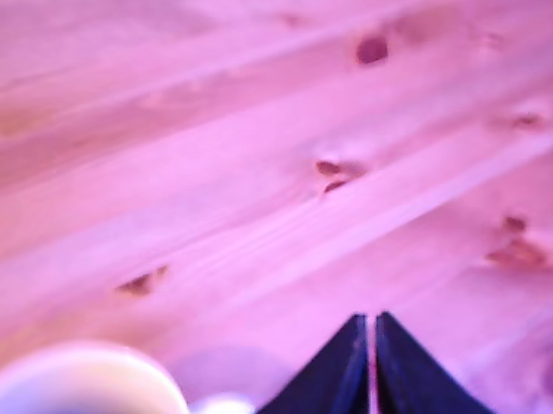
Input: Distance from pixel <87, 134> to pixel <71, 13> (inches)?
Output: Roughly 5.2 in.
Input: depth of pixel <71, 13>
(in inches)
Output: 20.8 in from the camera.
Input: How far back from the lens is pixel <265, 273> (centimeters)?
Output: Roughly 38.6 cm from the viewpoint.
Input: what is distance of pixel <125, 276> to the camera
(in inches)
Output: Pixel <125, 276> sits about 15.0 in away.
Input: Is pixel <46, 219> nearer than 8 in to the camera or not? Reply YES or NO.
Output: NO
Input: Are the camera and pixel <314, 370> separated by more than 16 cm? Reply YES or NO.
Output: NO
